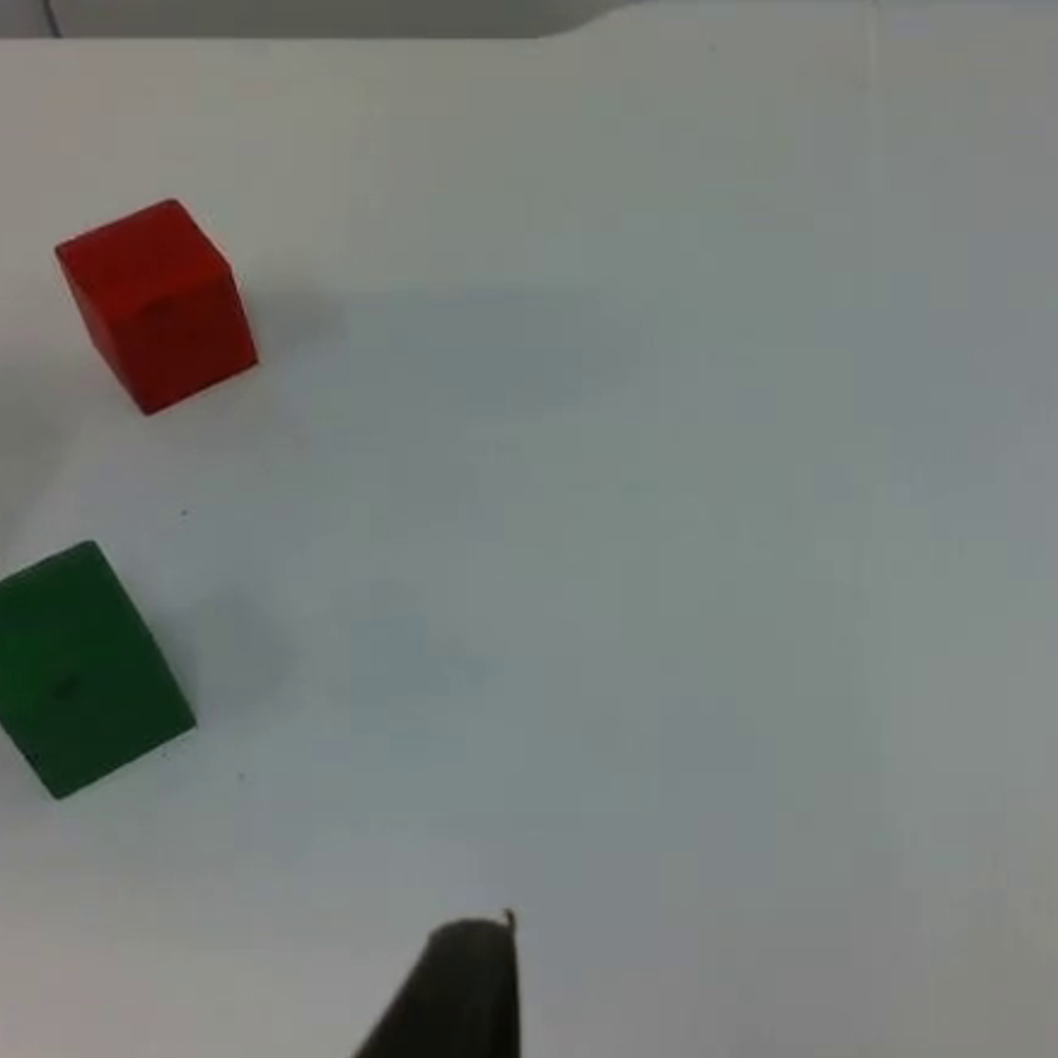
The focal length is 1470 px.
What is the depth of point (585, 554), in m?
0.513
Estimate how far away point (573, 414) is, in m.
0.551
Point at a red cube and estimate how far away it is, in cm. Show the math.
Pixel: (160, 300)
Opposite edges: (123, 217), (199, 390)
Apparent size = √((199 - 123)² + (390 - 217)²) = 189 px
True size ≈ 6.7 cm
Depth = focal length · true size / apparent size = 1470 · 6.7 / 189 = 52.1 cm
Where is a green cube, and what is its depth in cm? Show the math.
Pixel: (66, 670)
Opposite edges: (20, 574), (122, 766)
Apparent size = √((122 - 20)² + (766 - 574)²) = 217 px
True size ≈ 6.7 cm
Depth = focal length · true size / apparent size = 1470 · 6.7 / 217 = 45.4 cm
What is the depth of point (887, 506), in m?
0.520
